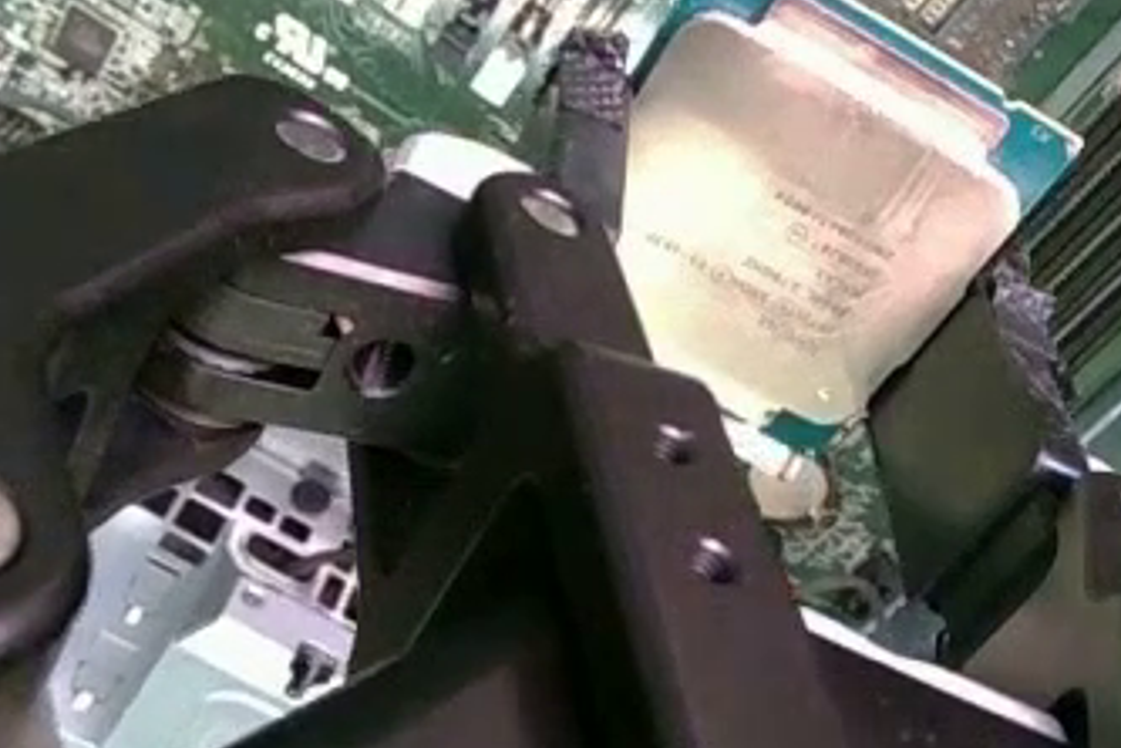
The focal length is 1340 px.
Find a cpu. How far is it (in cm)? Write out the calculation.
Location: (853, 163)
Endpoints: (635, 102), (951, 302)
Size in pixels = √((951 − 635)² + (302 − 102)²) = 374 px
Actual size ≈ 4.2 cm
Distance from the camera = focal length × actual size ÷ size in pixels = 1340 × 4.2 ÷ 374 = 15.0 cm
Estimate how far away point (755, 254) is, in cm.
14.7
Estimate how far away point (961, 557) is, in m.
0.132
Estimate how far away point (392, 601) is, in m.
0.100
